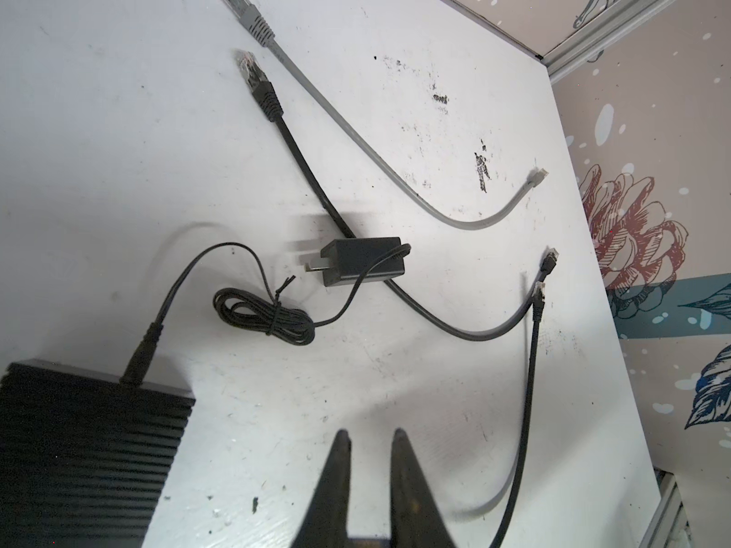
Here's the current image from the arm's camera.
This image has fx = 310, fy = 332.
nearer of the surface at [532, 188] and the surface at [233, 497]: The surface at [233, 497].
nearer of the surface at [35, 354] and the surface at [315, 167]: The surface at [35, 354].
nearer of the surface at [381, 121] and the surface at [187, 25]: The surface at [187, 25].
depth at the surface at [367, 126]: 277 mm.
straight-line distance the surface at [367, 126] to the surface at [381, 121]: 21 mm.
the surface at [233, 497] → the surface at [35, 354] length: 113 mm.
